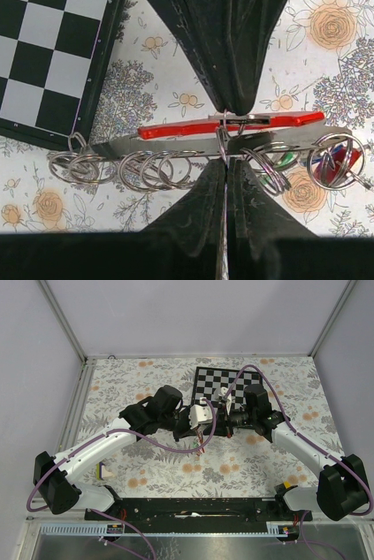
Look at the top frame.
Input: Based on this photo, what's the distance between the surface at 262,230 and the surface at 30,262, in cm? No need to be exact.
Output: About 5 cm
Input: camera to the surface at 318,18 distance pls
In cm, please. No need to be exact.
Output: About 32 cm
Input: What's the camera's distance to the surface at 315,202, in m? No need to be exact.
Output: About 0.33 m
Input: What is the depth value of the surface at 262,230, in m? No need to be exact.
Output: About 0.08 m
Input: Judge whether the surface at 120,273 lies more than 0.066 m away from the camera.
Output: No
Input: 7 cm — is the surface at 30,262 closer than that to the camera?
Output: Yes
